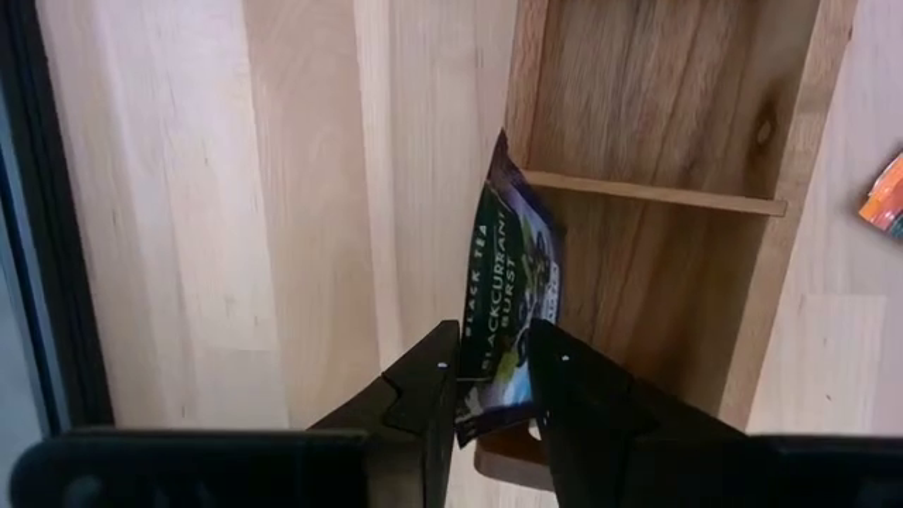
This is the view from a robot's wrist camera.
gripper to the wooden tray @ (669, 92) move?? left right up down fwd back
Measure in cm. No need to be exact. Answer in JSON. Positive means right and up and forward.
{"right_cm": 6, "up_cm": 6, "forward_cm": 7}
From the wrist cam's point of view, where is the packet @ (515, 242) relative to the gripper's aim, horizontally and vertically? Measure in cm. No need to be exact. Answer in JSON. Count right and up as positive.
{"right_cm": 0, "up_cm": 2}
